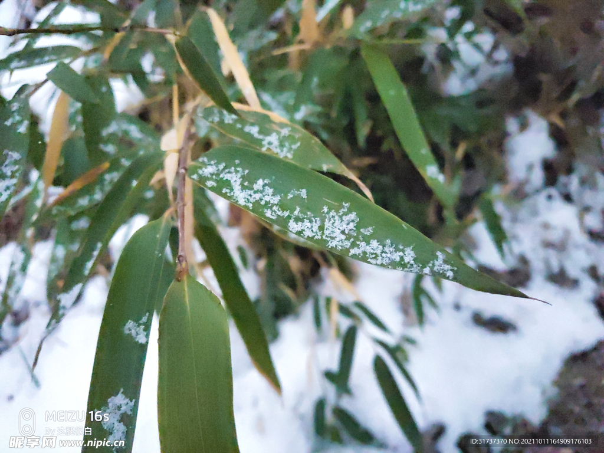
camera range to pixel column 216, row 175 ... 11 centimeters.
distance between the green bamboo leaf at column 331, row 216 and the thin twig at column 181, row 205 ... 5 centimeters.
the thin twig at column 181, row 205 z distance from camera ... 11 centimeters.
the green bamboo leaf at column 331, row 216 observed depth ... 10 centimeters.
